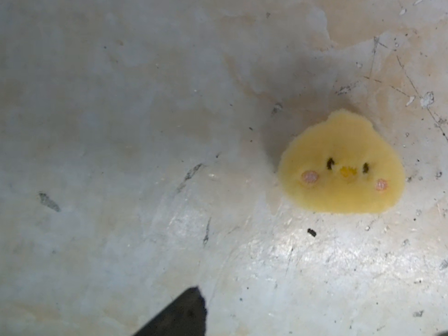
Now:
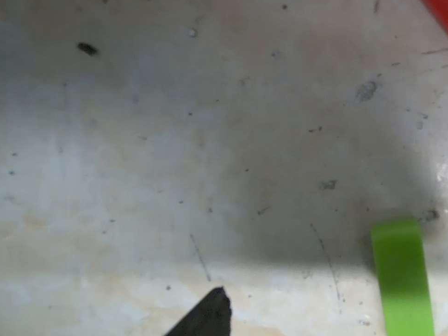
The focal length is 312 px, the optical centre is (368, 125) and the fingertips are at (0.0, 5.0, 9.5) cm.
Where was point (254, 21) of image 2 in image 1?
[398, 224]
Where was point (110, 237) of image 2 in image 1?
out of view
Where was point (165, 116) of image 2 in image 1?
[341, 270]
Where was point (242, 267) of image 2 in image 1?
out of view
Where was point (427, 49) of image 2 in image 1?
out of view
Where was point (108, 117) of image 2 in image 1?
[310, 269]
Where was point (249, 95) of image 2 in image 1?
[388, 261]
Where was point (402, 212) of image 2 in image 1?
out of view
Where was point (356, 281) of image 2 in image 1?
out of view
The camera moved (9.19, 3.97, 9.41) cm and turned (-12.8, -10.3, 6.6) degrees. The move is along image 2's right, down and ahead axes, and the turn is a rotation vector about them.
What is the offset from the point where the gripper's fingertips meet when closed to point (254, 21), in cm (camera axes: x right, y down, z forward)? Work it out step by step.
Same point in image 1: (398, 224)
Lens distortion: small
With the camera's turn undone = (398, 224) rotated by (12.8, 10.3, -6.6) degrees = (461, 146)
Disparity in x = 461 − 254 = 207 px
Pixels from centre = 461 − 368 = 93 px
Depth = (focal length × move right − pixels from centre × move ahead) ÷ disparity = (312 × 9.19 − 93 × 9.41) ÷ 207 = (2867.28 − 875.13) ÷ 207 = 1992.15 ÷ 207 = 9.6 cm
Right of the camera ≈ -3.5 cm
Down from the camera ≈ -3.0 cm
Offset = (right, down, depth) − fingertips = (-3.5, -3.0, 9.6) − (0.0, 5.0, 9.5) = (-3.5, -8.0, 0.1) cm
Is that point where the fingertips would close? no
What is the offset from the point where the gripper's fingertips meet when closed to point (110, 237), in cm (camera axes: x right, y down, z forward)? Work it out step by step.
Same point in image 1: out of view, so can't triangulate
Estimated depth ≈ 11.2 cm
Right of the camera ≈ -9.3 cm
Down from the camera ≈ 3.8 cm
Offset = (right, down, depth) − fingertips = (-9.3, 3.8, 11.2) − (0.0, 5.0, 9.5) = (-9.3, -1.2, 1.7) cm
Is that point where the fingertips would close? no
